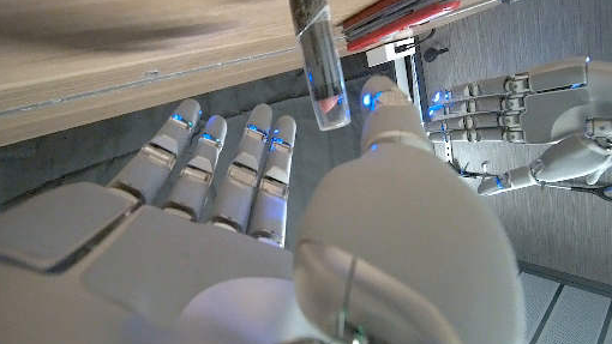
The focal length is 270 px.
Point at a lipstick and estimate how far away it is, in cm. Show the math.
Pixel: (321, 48)
Edge pixels: (302, 52), (335, 45)
Span in the image = √((335 − 302)² + (52 − 45)²) = 34 px
Real span ≈ 1.8 cm
Depth = focal length × real span ÷ span in the image = 270 × 1.8 ÷ 34 = 14.3 cm
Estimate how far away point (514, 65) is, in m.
1.489
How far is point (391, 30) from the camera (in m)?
0.248
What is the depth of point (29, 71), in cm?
15.5
